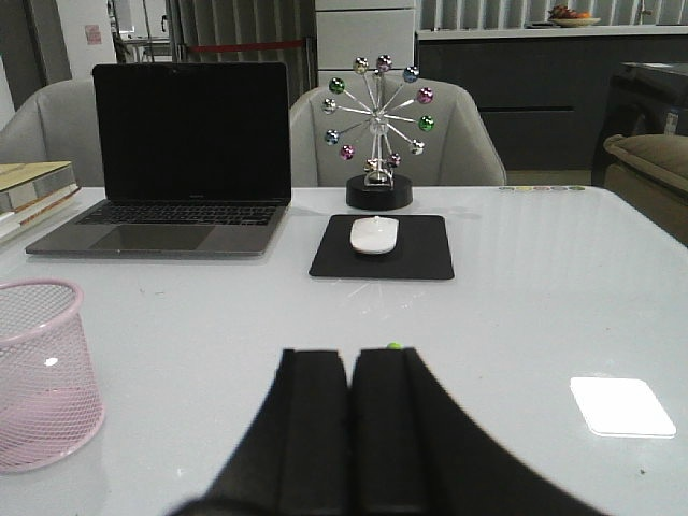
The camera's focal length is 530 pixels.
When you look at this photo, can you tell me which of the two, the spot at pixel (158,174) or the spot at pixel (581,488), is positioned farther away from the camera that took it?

The spot at pixel (158,174).

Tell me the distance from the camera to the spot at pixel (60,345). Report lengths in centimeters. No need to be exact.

34 cm.

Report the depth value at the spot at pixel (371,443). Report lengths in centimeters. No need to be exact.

9 cm.

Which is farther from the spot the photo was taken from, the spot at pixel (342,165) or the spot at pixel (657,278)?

The spot at pixel (342,165).

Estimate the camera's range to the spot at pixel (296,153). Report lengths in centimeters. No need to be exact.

103 cm.

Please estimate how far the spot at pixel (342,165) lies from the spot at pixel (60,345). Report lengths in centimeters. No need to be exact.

79 cm.

